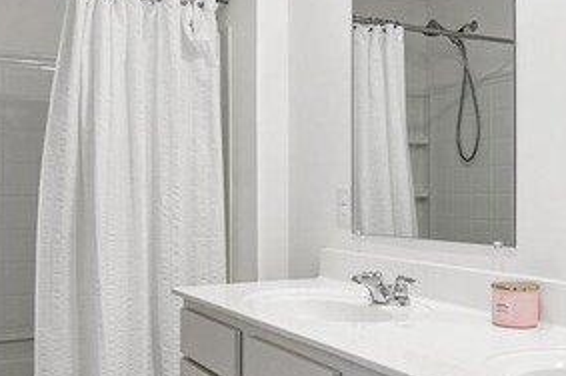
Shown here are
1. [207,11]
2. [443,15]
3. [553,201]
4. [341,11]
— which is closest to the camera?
[553,201]

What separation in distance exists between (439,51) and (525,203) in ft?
1.79

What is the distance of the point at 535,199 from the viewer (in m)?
1.64

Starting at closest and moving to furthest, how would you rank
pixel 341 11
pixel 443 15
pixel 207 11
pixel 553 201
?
pixel 553 201 < pixel 443 15 < pixel 341 11 < pixel 207 11

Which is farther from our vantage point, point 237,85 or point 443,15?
point 237,85

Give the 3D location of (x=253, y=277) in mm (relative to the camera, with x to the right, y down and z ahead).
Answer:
(-117, 352, 2657)

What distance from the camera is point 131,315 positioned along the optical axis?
2565mm

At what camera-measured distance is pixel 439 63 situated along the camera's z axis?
1.97 metres

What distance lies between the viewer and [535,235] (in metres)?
1.64

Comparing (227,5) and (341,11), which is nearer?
(341,11)

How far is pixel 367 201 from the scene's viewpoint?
2.24 metres

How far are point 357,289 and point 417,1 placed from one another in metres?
0.91

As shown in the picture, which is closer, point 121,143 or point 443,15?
point 443,15

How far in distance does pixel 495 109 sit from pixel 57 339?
1752mm

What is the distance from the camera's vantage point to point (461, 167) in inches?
73.9

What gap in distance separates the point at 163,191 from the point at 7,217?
1193mm

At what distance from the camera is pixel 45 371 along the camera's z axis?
2.50 meters

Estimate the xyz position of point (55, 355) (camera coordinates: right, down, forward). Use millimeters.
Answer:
(-843, 620, 2499)

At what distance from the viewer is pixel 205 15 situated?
109 inches

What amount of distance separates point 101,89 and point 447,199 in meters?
1.36

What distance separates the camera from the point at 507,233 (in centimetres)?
172

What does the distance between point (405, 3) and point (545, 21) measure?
56 centimetres

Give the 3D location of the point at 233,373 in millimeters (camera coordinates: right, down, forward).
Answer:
(-130, 487, 1765)
